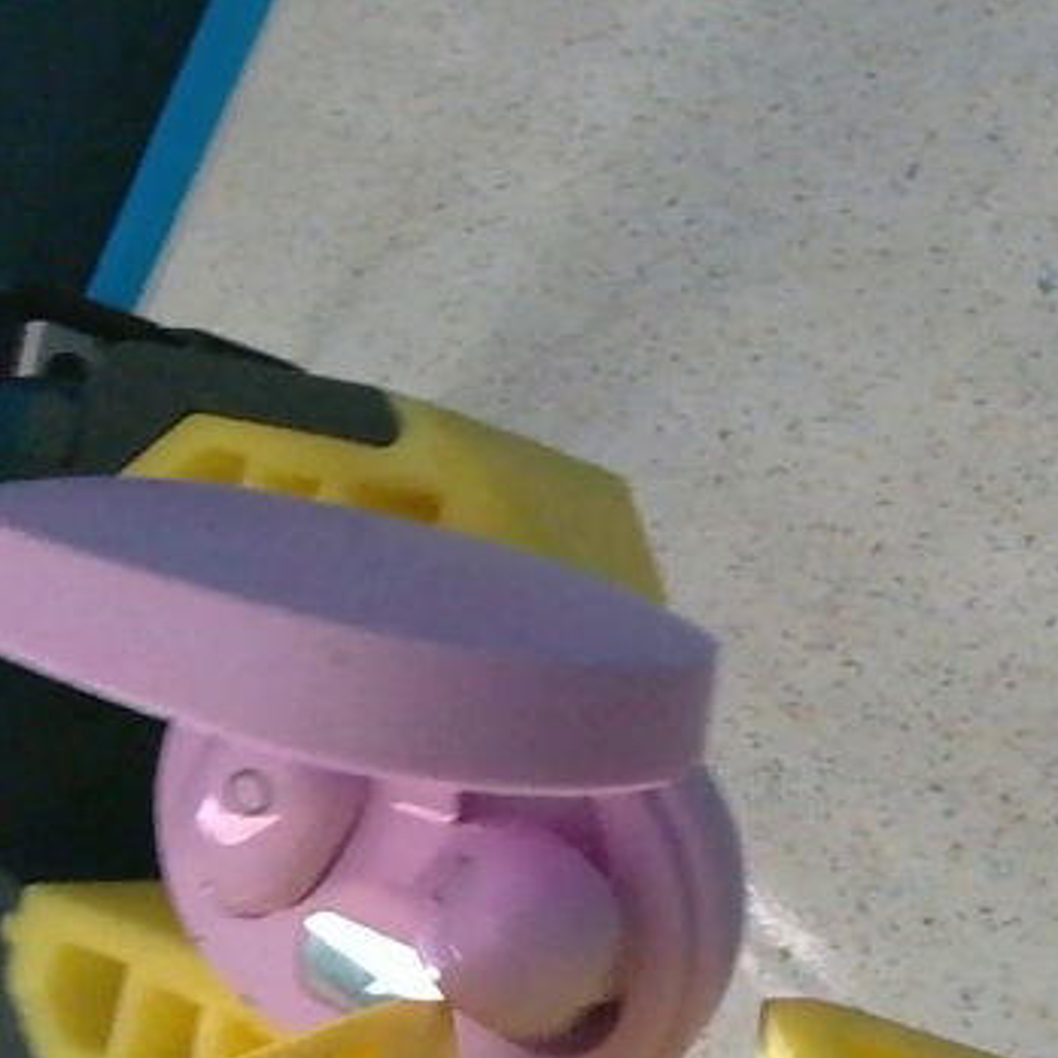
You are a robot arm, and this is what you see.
1. Quick check: the earbud at (518, 940) wider than 0.03 m? Answer in JSON.
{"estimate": false}
2. How far off is the earbud at (518, 940) from whoever took this picture? I need it in meters. No need to be exact. Answer in JSON.
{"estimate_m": 0.09}
